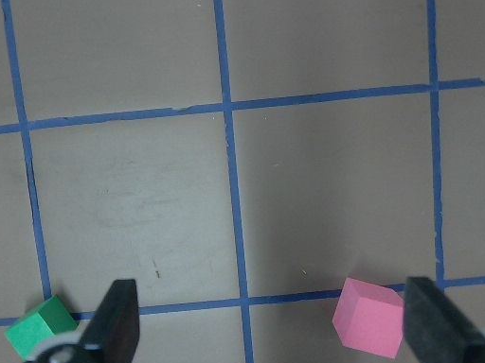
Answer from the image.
Which side of centre would the pink cube at pixel column 368, row 313 appear on in a copy of this photo wrongly mirrored left-to-right once, right or left? left
If the image were rotated 180 degrees, which side would the pink cube at pixel column 368, row 313 be on, left or right? left
